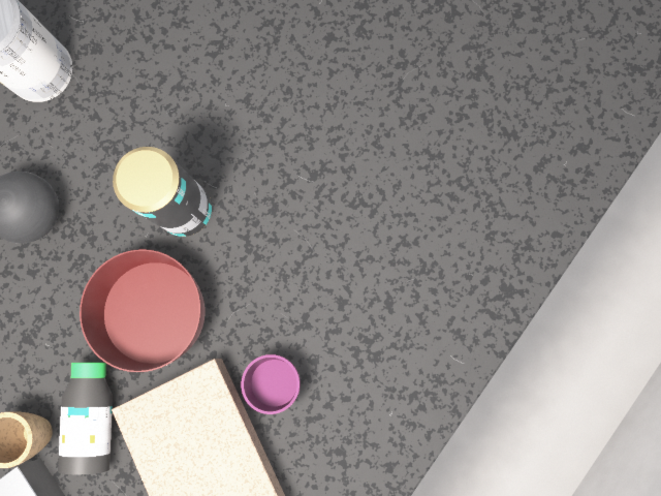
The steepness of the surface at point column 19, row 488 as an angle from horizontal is 0°.
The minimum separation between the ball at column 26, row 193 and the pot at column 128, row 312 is 67 millimetres.
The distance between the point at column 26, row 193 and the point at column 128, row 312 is 141 millimetres.
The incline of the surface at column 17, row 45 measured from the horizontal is 90°.
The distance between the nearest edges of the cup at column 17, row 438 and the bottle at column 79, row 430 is 13 millimetres.
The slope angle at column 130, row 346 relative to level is 0°.
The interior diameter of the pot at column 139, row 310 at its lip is 106 millimetres.
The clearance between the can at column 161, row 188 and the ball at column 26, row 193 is 86 millimetres.
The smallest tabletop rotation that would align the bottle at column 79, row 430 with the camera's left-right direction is 90°.
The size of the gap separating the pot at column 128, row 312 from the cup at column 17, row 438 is 78 millimetres.
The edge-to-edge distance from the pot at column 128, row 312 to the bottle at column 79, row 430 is 9 millimetres.
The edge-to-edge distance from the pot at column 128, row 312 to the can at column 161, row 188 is 22 millimetres.
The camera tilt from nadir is 8°.
